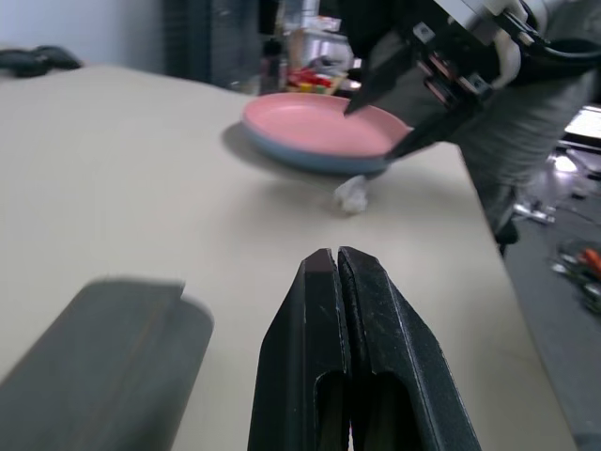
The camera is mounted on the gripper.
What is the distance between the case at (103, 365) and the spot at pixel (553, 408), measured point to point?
About 20.4 centimetres
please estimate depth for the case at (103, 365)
About 12.9 centimetres
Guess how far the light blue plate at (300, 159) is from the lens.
About 35.9 centimetres
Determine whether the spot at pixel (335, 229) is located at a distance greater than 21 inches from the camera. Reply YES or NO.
NO
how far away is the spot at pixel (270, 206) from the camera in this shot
About 30.4 centimetres
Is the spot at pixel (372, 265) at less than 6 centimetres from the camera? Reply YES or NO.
NO
